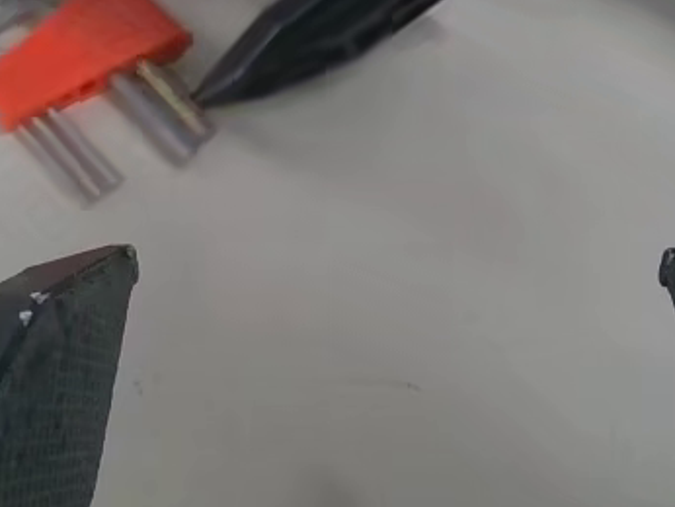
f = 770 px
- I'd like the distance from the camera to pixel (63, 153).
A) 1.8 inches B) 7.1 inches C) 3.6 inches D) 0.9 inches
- B)
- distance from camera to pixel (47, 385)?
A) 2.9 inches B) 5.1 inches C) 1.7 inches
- A)
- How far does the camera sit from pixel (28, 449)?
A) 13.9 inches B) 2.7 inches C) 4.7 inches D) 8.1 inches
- B)
